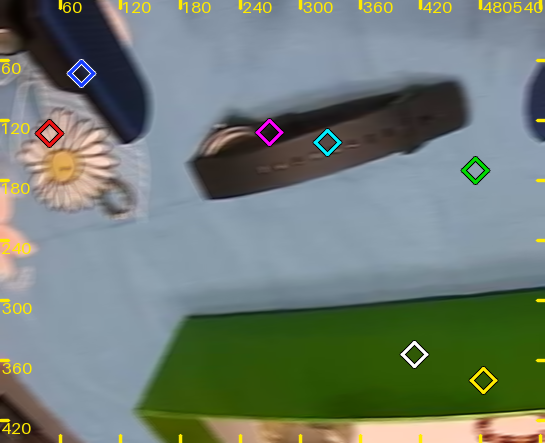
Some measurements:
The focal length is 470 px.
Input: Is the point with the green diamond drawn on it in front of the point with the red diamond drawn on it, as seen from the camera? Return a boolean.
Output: true
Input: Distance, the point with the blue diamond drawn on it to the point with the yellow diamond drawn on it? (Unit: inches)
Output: 7.1 inches
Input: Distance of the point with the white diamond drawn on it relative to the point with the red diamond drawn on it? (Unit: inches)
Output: 8.8 inches
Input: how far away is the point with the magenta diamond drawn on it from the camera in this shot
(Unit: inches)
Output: 7.8 inches
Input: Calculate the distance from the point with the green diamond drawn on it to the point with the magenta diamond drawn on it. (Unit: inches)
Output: 3.5 inches
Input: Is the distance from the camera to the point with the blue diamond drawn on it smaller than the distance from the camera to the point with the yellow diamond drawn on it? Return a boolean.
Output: true
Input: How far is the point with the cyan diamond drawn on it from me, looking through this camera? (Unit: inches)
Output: 6.6 inches
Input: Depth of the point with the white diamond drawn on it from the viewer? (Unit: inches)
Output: 7.8 inches
